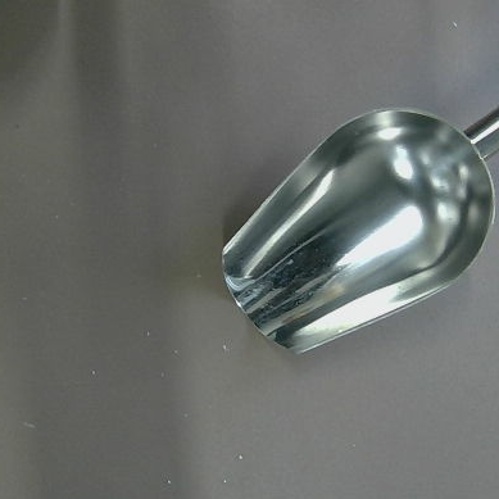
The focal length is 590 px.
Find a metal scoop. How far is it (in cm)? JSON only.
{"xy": [362, 223], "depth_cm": 31.1}
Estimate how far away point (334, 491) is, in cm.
33.7
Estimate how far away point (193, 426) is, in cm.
33.6
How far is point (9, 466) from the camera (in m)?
0.334
